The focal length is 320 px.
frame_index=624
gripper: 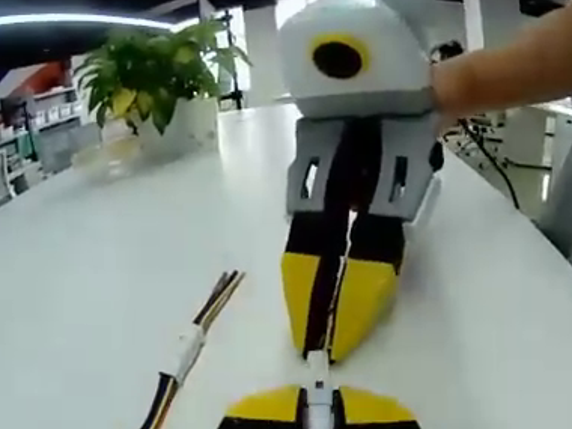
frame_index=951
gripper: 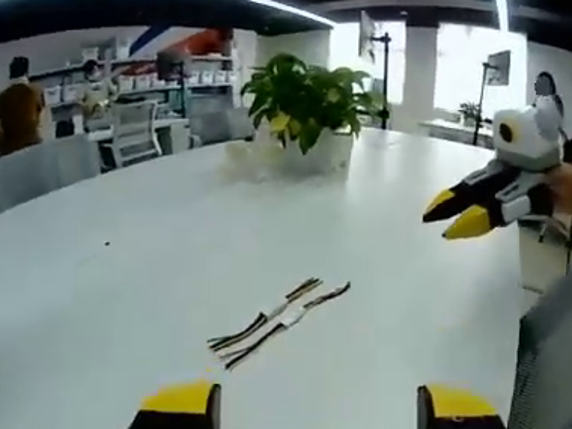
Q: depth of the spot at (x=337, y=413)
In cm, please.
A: Approximately 20.8 cm.
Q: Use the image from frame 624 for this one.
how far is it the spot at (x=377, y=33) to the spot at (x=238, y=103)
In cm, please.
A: Approximately 218.8 cm.
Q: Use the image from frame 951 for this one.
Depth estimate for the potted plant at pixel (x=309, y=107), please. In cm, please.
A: Approximately 76.4 cm.
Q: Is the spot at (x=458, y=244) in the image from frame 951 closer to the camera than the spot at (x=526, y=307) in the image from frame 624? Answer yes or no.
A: No.
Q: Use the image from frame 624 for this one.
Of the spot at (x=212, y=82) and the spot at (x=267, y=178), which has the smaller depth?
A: The spot at (x=267, y=178).
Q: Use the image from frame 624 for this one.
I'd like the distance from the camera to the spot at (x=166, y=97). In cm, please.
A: Approximately 57.1 cm.
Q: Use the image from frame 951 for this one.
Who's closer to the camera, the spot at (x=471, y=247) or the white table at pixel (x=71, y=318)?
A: The white table at pixel (x=71, y=318).
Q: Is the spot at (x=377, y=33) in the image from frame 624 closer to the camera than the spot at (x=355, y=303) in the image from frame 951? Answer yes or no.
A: Yes.
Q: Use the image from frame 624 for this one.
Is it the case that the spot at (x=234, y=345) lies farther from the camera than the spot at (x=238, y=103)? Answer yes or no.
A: No.
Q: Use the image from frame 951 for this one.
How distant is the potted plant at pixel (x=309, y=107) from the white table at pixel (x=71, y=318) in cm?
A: Approximately 67.7 cm.
